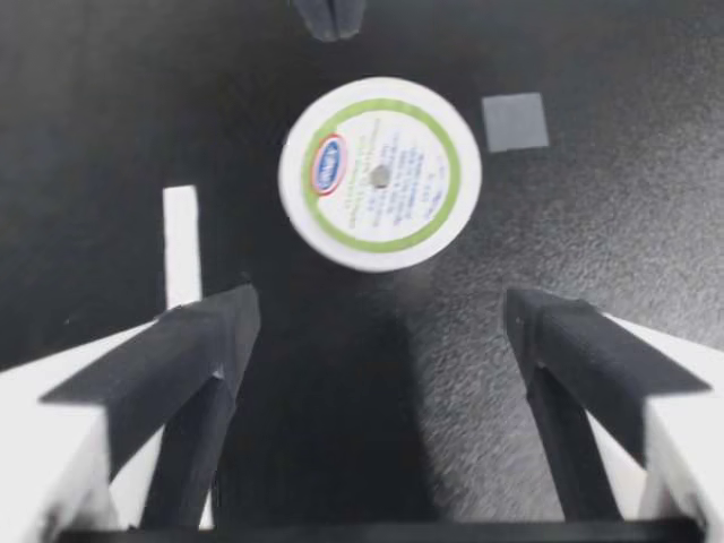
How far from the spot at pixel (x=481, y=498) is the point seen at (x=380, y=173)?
Around 9.4 cm

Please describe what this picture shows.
The picture shows a dark surface bearing a round white object with a green ring and printed label, a small grey square and a thin white strip, viewed between two dark gripper fingers.

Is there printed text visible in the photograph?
Yes, there is.

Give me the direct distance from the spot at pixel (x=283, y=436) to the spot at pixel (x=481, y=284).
Around 7.1 cm

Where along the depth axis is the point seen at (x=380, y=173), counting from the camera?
Around 20.1 cm

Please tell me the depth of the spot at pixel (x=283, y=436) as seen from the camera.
Around 20.2 cm

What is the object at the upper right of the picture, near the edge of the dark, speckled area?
It is a small, plain grey square.

